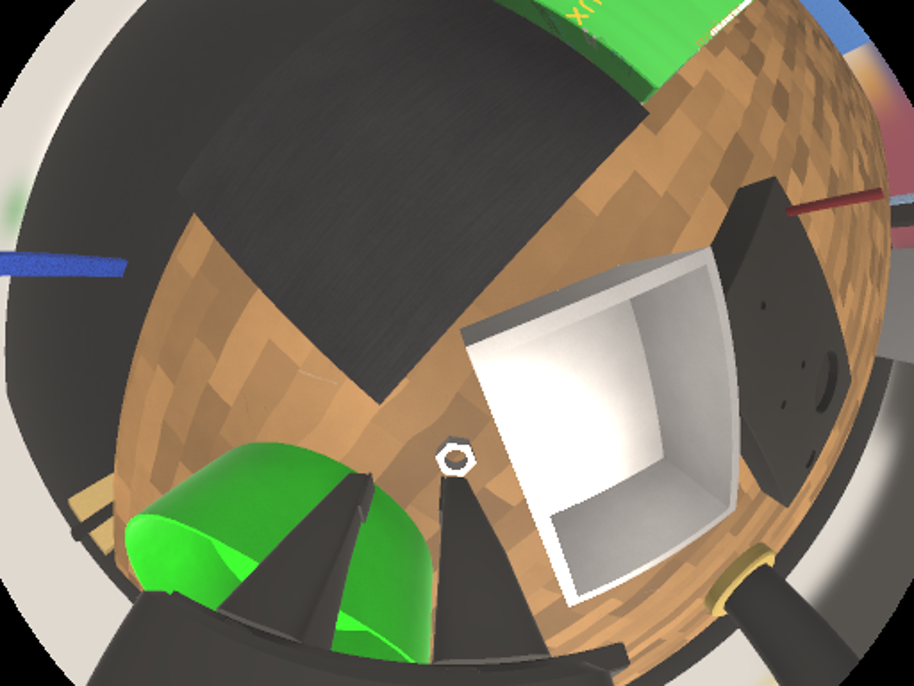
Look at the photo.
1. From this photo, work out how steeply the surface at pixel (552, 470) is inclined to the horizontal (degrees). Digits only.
0
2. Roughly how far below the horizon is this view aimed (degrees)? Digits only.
83
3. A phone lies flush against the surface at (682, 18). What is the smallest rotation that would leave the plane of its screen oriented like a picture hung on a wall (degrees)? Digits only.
48
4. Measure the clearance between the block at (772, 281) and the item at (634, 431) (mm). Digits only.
5
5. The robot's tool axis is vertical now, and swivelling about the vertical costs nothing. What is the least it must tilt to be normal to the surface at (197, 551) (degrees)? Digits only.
89
